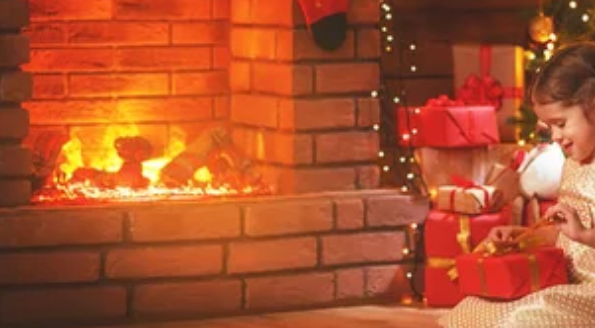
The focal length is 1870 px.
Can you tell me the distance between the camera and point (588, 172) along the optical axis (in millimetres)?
5202

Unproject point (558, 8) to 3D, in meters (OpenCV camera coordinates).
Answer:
(0.93, -0.55, 6.63)

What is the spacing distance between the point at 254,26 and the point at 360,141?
21.1 inches

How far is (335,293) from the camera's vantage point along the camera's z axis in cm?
614

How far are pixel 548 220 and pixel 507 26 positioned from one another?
1.64 metres

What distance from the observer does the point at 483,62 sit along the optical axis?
653 centimetres

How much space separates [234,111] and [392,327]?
114 centimetres

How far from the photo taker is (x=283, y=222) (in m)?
6.03

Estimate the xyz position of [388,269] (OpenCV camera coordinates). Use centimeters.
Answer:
(30, 35, 623)

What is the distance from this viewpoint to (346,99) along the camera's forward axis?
20.3 ft

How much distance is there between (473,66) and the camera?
654cm

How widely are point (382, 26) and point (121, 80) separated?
0.91 meters

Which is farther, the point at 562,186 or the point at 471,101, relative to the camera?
the point at 471,101

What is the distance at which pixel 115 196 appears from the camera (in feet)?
19.9

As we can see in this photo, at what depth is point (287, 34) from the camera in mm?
6105

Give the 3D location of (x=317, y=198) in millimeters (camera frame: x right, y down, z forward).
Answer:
(64, 113, 6100)

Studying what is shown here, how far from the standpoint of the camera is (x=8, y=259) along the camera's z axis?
18.6ft

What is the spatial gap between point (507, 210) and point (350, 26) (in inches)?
31.2

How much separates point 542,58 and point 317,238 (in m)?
1.20
